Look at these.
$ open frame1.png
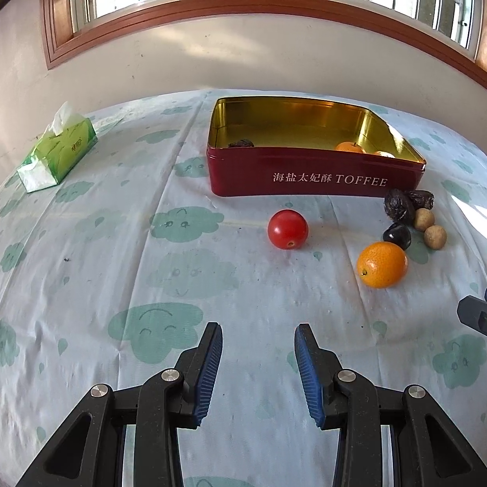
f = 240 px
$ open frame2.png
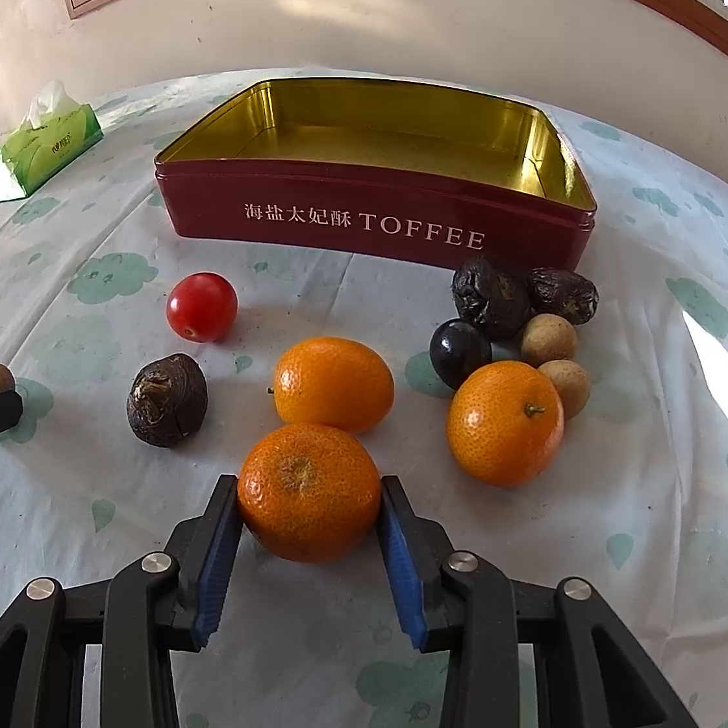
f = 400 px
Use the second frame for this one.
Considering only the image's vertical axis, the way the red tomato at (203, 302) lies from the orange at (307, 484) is up.
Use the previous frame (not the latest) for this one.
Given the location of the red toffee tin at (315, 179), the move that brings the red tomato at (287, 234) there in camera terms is 3 cm right, 6 cm up and 4 cm forward.
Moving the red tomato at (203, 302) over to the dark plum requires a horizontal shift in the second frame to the right.
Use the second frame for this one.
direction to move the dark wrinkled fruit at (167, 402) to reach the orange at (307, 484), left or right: right
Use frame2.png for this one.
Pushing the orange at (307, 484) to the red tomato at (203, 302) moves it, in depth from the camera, farther
